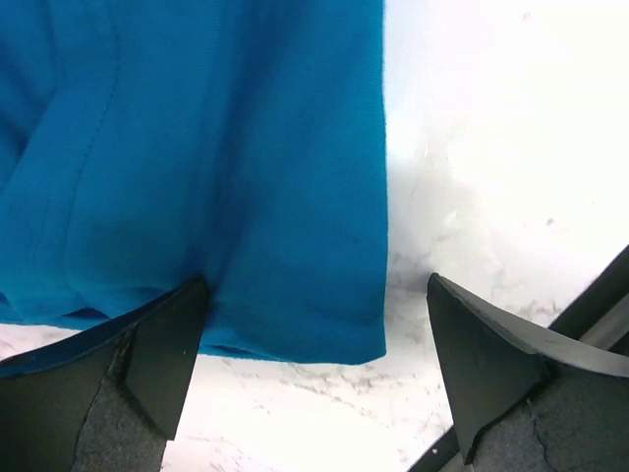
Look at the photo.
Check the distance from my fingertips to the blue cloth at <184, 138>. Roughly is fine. ~0.07 meters
